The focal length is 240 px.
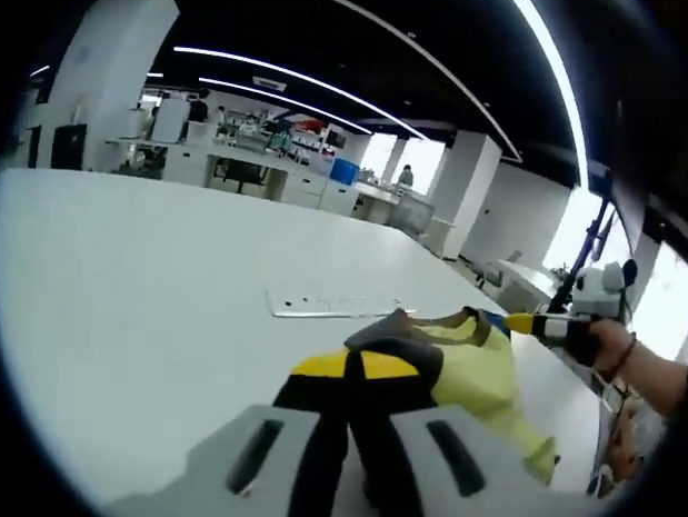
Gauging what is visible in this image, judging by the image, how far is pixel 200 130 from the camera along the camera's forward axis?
5.149 feet

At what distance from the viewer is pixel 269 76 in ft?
13.040

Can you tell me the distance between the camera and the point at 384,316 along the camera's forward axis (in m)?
0.417

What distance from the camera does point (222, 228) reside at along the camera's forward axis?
1.628ft

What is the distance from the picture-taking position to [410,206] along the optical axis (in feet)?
8.644

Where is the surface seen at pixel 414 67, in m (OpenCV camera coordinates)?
(1.011, -2.821, 2.496)

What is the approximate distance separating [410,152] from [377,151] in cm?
87.4

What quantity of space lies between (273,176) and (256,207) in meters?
1.954

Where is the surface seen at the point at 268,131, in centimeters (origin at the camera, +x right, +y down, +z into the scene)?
(-185.6, -305.4, 489.4)

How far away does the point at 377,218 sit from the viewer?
3092mm

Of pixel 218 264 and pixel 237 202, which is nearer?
pixel 218 264

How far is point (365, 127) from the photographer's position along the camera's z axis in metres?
5.611

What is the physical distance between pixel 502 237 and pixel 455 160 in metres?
1.857

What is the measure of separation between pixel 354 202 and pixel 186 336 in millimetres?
2394

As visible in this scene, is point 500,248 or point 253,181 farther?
point 500,248

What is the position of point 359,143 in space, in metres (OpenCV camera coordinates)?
(0.396, -3.020, 5.679)

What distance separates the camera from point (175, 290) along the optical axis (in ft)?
0.880

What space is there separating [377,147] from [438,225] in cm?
318.1

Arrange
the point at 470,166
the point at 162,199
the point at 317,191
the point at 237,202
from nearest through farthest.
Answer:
1. the point at 162,199
2. the point at 237,202
3. the point at 317,191
4. the point at 470,166

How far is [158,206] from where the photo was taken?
0.462m

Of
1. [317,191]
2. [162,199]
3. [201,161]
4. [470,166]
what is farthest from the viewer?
[470,166]

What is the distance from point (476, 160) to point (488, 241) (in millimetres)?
1767

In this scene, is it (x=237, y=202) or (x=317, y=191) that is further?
(x=317, y=191)
